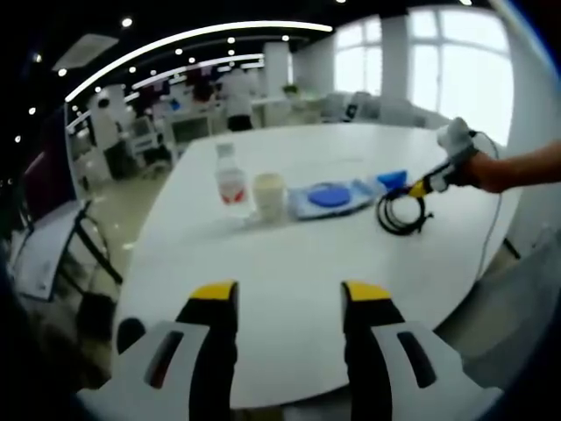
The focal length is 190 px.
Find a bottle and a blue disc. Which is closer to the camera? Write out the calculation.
Bottle: pixel (230, 175), depth ≈ 31.2 cm
Blue disc: pixel (326, 195), depth ≈ 44.0 cm
Compare the depths: 31.2 < 44.0
Closer to the camera: bottle
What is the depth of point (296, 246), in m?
0.33
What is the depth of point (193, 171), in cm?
61.5
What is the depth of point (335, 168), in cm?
58.2
